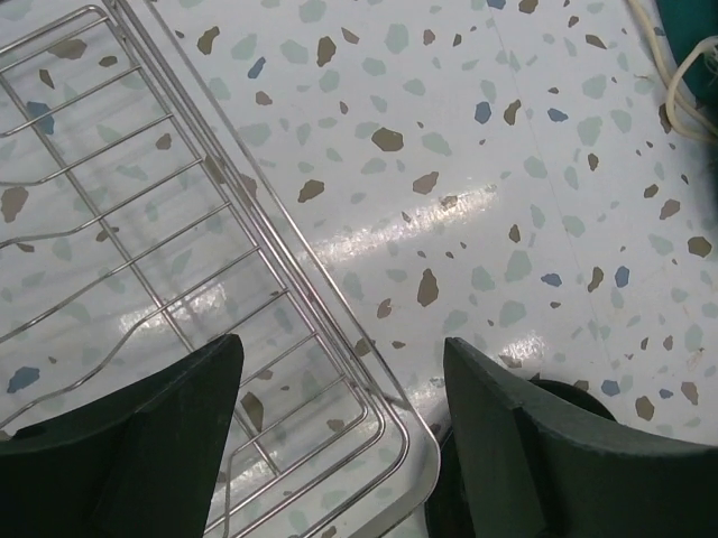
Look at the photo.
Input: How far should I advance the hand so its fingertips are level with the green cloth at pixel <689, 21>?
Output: Roughly 0.260 metres ahead of the tips.
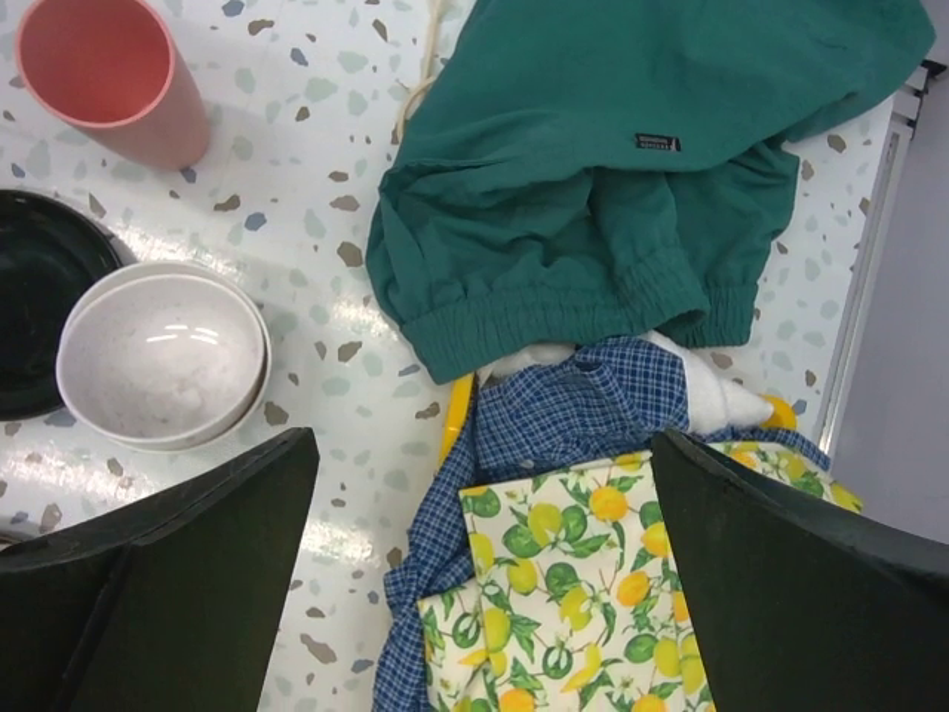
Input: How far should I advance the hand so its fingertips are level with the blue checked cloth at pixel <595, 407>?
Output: Roughly 0.122 metres ahead of the tips.
